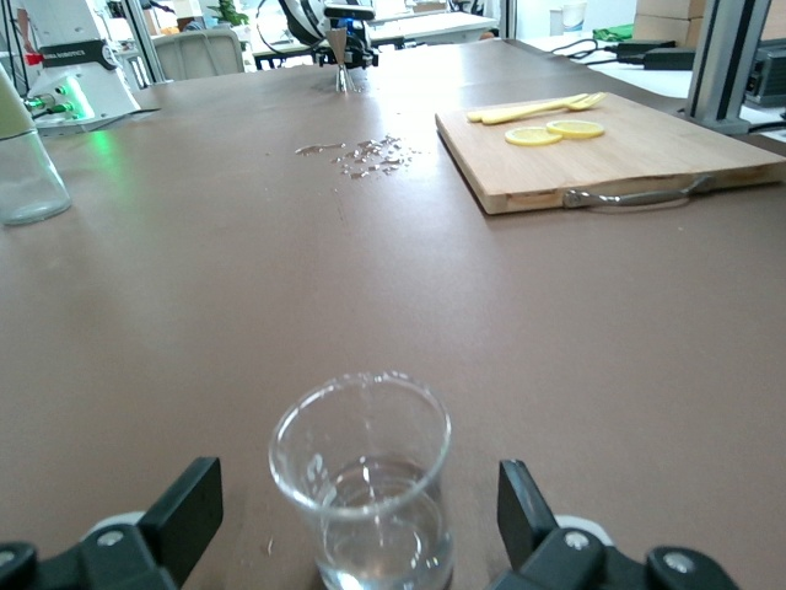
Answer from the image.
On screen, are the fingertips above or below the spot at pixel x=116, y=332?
Below
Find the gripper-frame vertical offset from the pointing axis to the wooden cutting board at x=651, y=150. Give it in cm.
15.9 up
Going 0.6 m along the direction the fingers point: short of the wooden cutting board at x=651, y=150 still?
No
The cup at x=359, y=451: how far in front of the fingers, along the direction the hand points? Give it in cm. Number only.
2.9
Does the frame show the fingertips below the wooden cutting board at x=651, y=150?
Yes
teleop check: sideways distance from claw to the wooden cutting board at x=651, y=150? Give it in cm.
24.1 to the right
